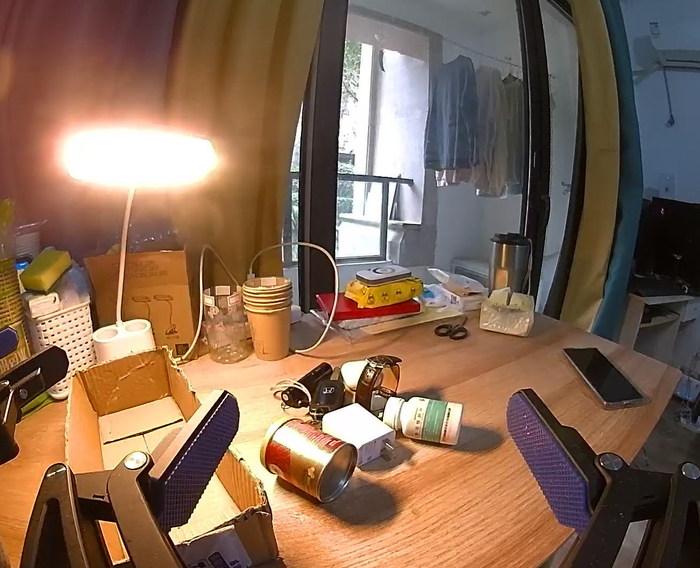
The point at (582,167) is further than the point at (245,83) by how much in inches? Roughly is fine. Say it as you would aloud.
eighteen inches
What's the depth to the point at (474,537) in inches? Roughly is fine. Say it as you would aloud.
seven inches
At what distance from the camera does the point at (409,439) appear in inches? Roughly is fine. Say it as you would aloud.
twelve inches
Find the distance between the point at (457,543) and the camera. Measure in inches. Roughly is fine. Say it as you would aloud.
seven inches
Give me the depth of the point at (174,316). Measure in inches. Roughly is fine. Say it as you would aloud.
seventeen inches
